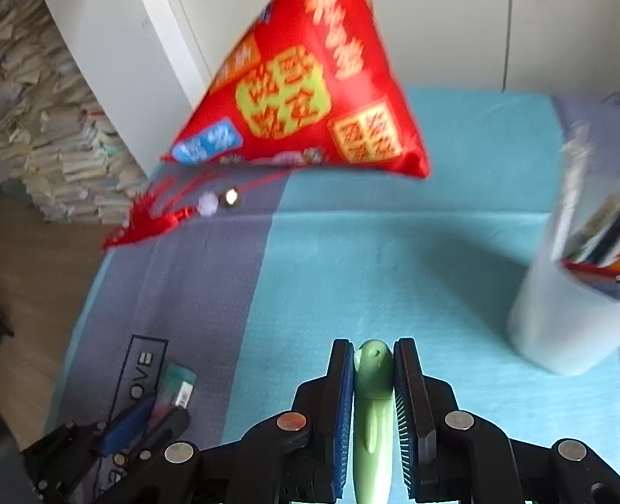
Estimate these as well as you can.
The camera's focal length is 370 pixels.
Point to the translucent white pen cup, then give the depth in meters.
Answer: [574, 317], 0.127 metres
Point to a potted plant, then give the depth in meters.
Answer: I can't see the potted plant here.
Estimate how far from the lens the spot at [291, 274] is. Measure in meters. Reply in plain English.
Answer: It's 0.265 metres away.
